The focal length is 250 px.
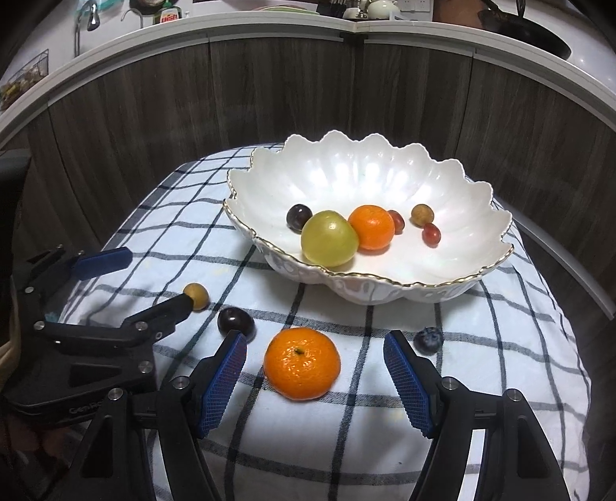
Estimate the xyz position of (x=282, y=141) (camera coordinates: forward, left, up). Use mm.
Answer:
(657, 76, 314)

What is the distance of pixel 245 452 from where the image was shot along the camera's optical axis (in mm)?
107

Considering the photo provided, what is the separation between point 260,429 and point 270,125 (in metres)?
0.668

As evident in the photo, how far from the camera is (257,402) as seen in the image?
0.133 m

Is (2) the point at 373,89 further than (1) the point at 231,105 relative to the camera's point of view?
Yes

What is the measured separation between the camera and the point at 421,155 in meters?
0.298

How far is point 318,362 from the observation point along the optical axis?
4.92 inches

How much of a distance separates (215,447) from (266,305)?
0.387 feet

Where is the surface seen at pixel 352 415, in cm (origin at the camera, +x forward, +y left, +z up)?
(12.6, -2.7, -10.2)

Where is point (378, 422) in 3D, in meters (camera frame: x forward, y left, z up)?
(0.121, -0.044, -0.107)

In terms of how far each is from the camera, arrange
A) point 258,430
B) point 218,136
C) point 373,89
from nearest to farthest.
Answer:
point 258,430 < point 218,136 < point 373,89

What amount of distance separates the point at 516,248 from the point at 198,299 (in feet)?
1.200

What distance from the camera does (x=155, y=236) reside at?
25.9 cm

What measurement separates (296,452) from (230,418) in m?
0.047

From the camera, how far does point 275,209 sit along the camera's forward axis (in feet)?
0.879

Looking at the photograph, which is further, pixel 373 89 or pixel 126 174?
pixel 373 89

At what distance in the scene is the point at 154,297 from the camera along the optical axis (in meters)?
0.193

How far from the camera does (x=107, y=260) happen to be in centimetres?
14.4

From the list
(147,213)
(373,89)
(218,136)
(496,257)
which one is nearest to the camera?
(496,257)

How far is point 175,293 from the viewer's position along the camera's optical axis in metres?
0.197

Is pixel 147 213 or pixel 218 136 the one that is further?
pixel 218 136

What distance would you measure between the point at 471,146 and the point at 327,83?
0.443 meters

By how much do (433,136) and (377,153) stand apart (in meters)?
0.340
